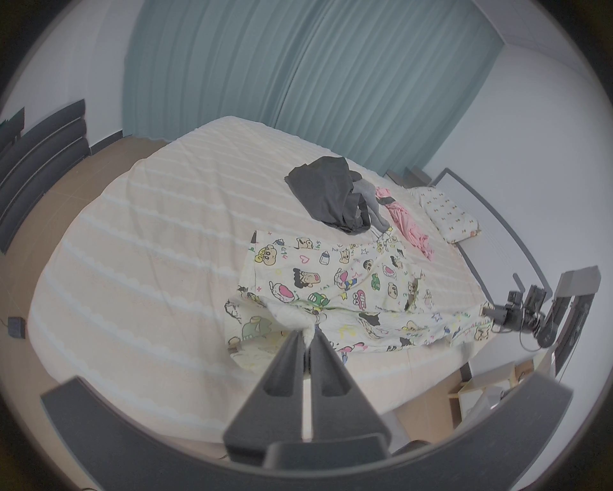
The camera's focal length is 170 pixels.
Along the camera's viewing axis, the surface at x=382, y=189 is 86.5 cm out.
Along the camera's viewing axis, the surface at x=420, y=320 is 35.6 cm out.
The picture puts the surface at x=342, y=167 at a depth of 50.8 cm.
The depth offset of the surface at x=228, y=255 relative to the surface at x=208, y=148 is -23.5 cm.
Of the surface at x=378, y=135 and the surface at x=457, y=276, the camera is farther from the surface at x=378, y=135.
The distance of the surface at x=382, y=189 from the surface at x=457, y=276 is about 65.7 cm.
